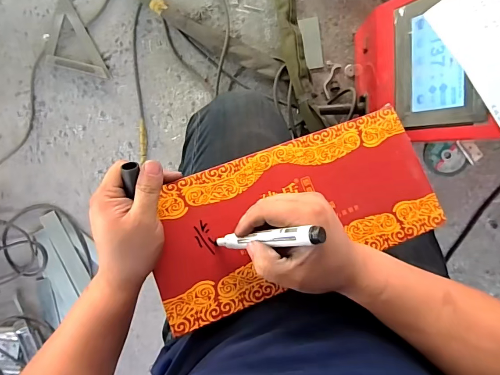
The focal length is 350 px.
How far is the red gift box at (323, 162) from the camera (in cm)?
38.8
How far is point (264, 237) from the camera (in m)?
0.32
